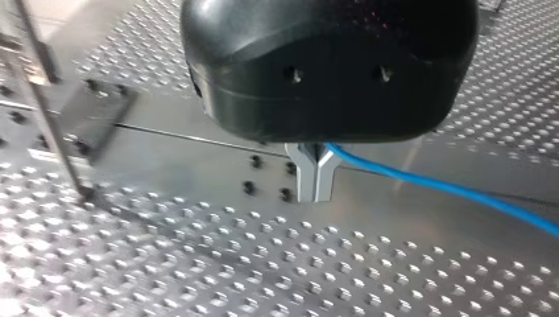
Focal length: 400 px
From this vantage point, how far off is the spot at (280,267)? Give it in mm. Roughly 279 mm.
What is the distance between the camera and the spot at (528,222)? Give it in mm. The depth is 328 mm.
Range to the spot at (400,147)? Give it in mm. Around 377 mm.
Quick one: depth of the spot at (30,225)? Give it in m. I'd say 0.283 m.
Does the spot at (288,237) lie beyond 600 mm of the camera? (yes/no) no
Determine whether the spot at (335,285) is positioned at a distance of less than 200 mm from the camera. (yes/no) no
